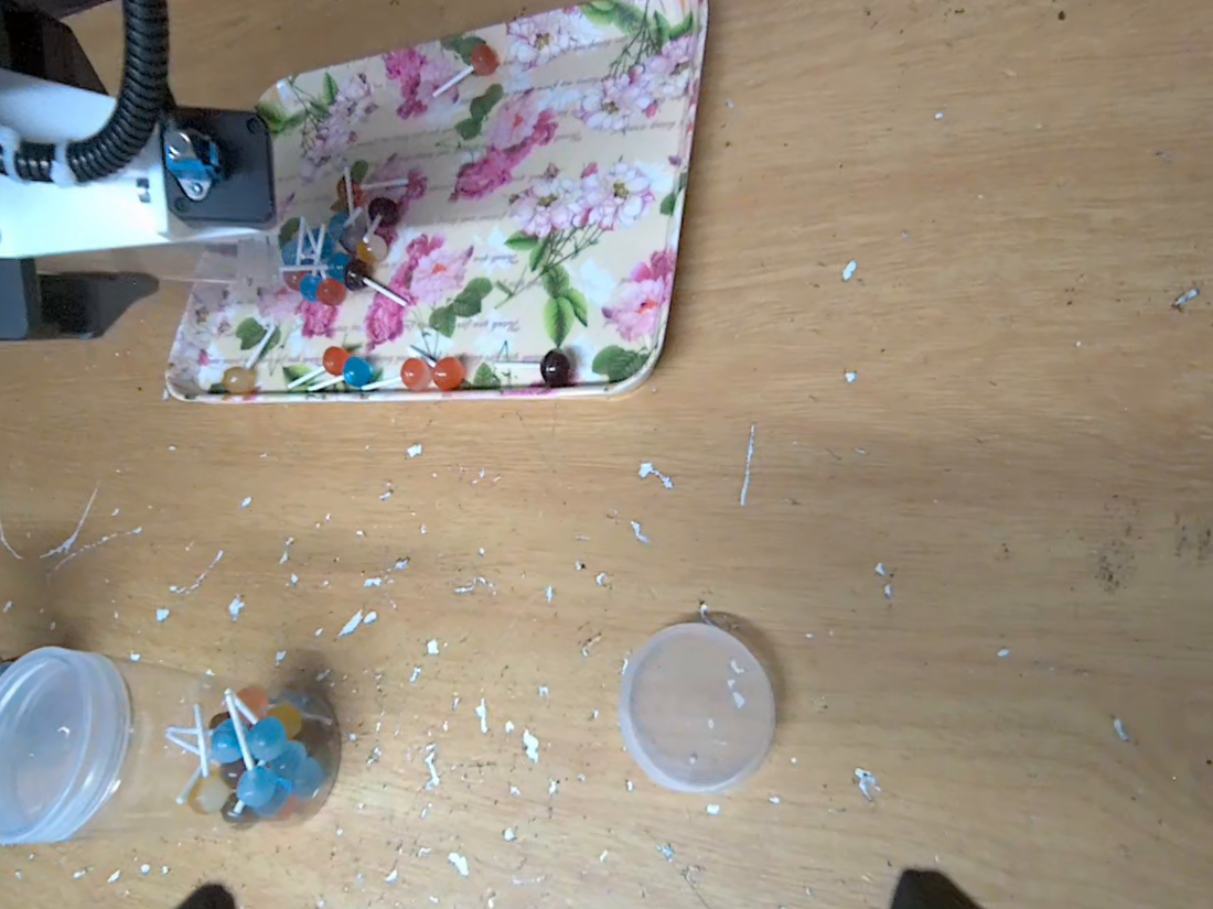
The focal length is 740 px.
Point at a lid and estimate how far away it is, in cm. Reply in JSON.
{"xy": [696, 707], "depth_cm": 26.6}
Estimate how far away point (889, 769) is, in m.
0.241
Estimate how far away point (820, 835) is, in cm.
24.3
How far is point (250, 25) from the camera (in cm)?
53.8
